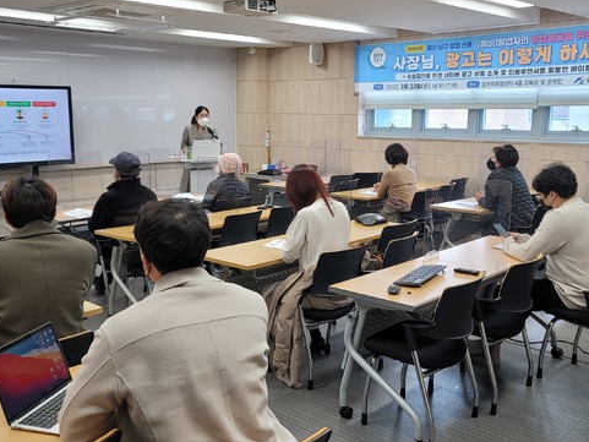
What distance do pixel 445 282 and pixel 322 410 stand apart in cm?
100

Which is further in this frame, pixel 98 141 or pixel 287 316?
pixel 98 141

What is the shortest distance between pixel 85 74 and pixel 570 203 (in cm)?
689

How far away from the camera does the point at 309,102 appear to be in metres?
9.65

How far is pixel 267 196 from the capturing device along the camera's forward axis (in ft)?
26.7

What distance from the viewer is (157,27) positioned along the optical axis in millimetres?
7293

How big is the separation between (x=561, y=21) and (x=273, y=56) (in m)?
4.66

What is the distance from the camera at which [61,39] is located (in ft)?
26.4

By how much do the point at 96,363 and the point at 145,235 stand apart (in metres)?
0.36

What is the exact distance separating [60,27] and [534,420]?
23.3ft

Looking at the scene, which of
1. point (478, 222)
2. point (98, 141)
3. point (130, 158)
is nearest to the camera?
point (130, 158)

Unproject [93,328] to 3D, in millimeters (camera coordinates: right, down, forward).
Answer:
(-1596, 855, 4759)

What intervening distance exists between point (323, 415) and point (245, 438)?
76.9 inches

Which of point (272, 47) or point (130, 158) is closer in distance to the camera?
point (130, 158)

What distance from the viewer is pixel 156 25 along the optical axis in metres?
7.20

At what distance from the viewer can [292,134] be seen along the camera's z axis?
9966 mm

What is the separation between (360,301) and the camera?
3.13 meters

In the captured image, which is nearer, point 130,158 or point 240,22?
point 130,158

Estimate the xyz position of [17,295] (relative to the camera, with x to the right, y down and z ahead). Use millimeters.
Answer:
(-1104, 297, 2382)

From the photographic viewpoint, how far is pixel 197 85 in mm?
9709

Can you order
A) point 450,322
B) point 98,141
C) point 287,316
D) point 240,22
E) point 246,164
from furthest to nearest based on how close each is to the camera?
point 246,164 > point 98,141 > point 240,22 > point 287,316 > point 450,322

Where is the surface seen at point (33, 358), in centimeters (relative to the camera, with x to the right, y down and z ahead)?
(-79, 41, 181)

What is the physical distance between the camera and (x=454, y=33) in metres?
7.88
